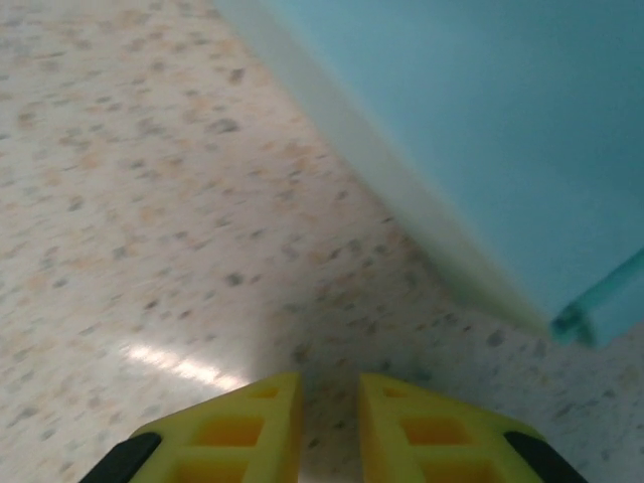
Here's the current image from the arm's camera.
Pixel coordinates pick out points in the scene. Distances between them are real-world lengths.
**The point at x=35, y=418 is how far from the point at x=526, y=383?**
approx. 12.7 cm

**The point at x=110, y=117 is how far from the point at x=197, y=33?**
approx. 3.0 cm

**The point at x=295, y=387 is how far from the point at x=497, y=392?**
approx. 4.7 cm

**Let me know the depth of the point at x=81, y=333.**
approx. 10.3 cm

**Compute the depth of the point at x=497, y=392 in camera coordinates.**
approx. 9.0 cm

